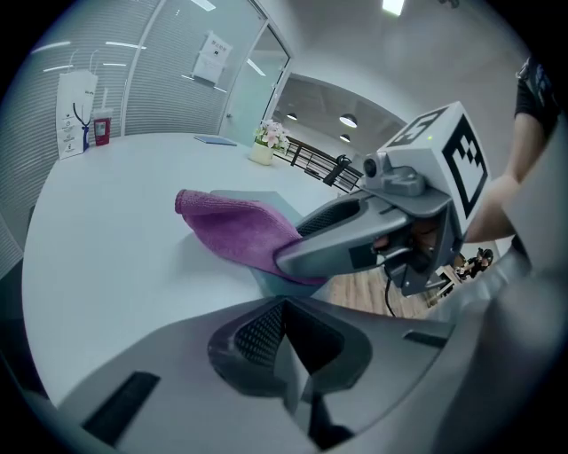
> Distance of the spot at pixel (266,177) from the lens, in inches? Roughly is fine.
16in
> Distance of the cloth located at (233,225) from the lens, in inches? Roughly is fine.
5in
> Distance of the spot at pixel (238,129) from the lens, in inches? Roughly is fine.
77in
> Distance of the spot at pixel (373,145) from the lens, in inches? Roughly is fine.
155in
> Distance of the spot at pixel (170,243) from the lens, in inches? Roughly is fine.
5in
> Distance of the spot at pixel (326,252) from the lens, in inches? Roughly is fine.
4in
